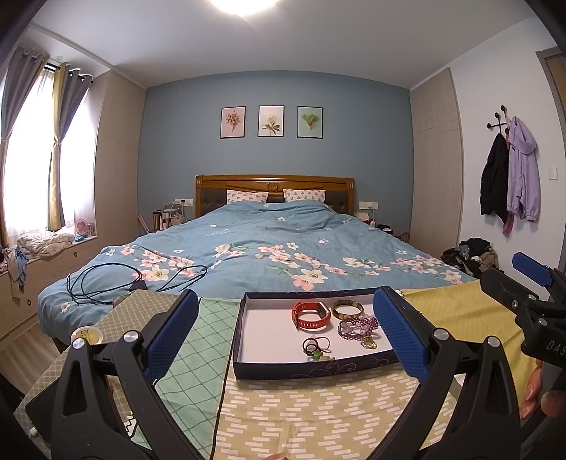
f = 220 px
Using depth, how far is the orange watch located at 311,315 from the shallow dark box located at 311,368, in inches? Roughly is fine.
6 in

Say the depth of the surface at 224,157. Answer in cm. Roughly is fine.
238 cm

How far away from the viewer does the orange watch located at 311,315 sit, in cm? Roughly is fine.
37 cm

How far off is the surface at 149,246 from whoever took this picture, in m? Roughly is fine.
1.00 m

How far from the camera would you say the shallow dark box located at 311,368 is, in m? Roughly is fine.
0.22 m

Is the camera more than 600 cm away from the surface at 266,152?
no

